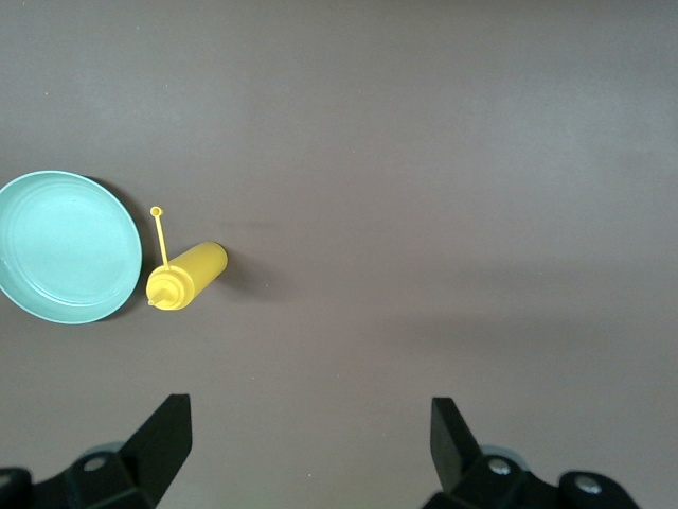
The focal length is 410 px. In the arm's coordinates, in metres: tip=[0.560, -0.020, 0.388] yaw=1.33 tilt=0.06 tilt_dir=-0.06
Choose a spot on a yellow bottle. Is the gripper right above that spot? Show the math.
Yellow bottle: pixel (175, 283)
Spot straight below the gripper: (327, 250)
Gap right in the image ~ -0.147 m
Gap up in the image ~ -0.007 m
Image right, in the arm's axes = (cos(yaw), sin(yaw)) = (cos(1.33), sin(1.33)) = (0.238, 0.971)
Image up, in the arm's axes = (-sin(yaw), cos(yaw)) = (-0.971, 0.238)
Move = gap right * image right + gap up * image up = -0.147 * (0.238, 0.971) + (-0.007) * (-0.971, 0.238) = (-0.028, -0.144) m
New position = tip + move = (0.560, -0.020) + (-0.028, -0.144) = (0.532, -0.164) m
Length of the move = sqrt((-0.028)**2 + (-0.144)**2) = 0.147 m
Lined up (within 0.02 m)? 0.147 >= 0.02, so no
